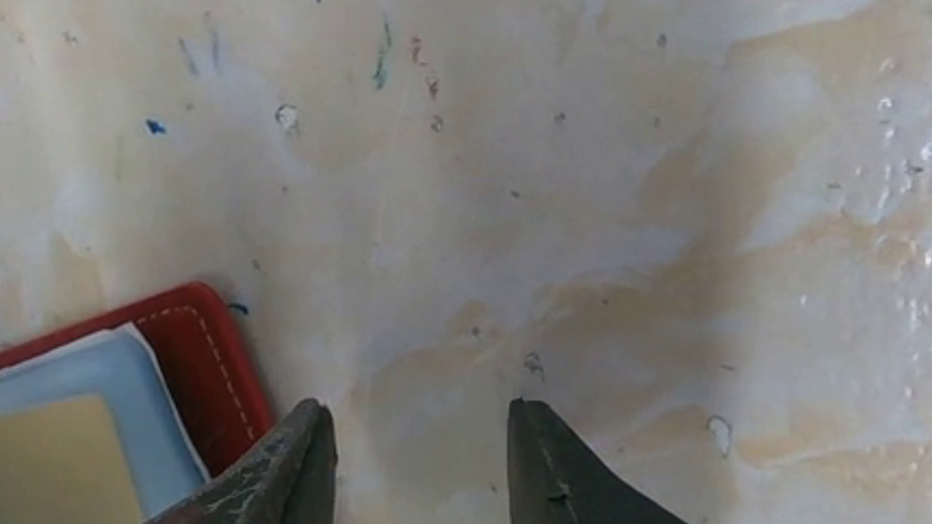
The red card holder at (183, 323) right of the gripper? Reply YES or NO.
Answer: NO
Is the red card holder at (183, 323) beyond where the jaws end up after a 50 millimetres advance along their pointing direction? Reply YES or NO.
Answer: NO
